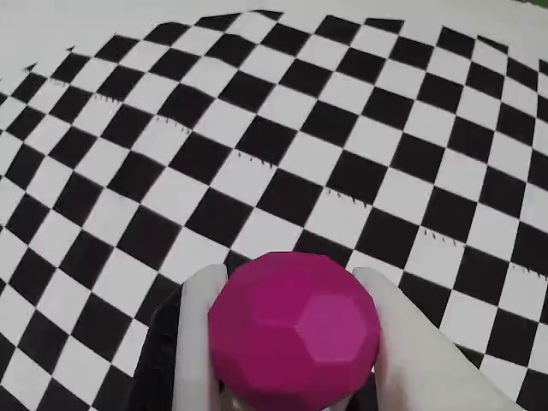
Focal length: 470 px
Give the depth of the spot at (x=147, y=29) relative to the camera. 223 millimeters
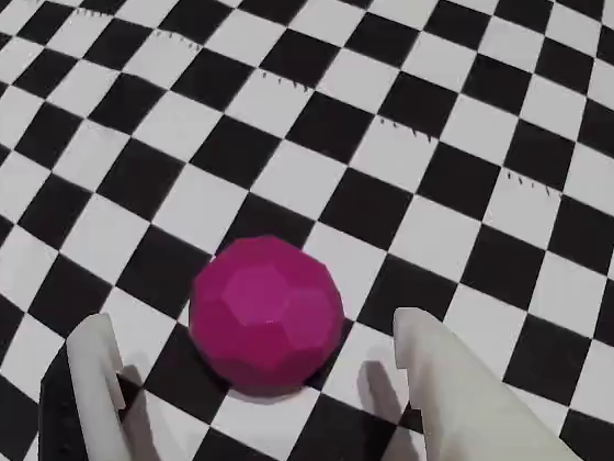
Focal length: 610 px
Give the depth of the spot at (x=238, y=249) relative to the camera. 125 millimeters
